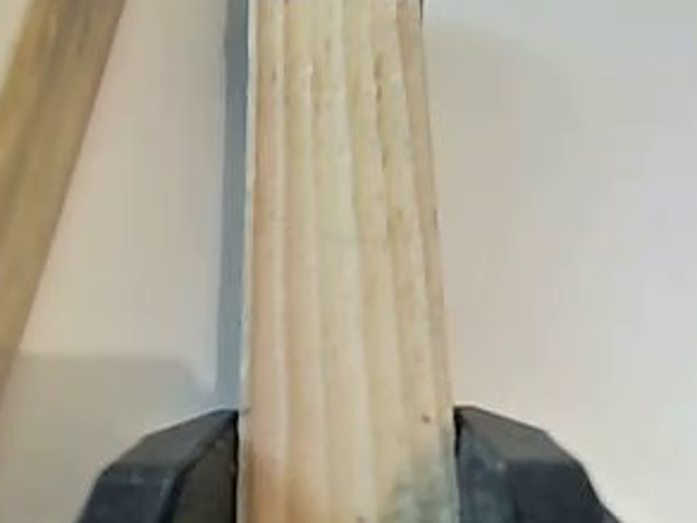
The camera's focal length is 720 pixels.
How much distance separates the camera from the loose crossbar @ (342, 249)? Answer in a sentence.
=> The loose crossbar @ (342, 249) lies at roughly 10.5 cm from the camera.
What's the distance to the spot at (526, 462) from the camera position? Answer in a sentence.
=> The spot at (526, 462) has a depth from the camera of 7.5 cm.
Find the distance between the spot at (127, 15) and the camera. Answer in a sentence.
=> The depth of the spot at (127, 15) is 14.4 cm.
I want to know how far the spot at (142, 134) is from the camera. Answer in a sentence.
=> The spot at (142, 134) is at a depth of 13.0 cm.
What's the camera's distance to the spot at (206, 96)? Answer in a sentence.
=> The camera sees the spot at (206, 96) at a depth of 13.6 cm.
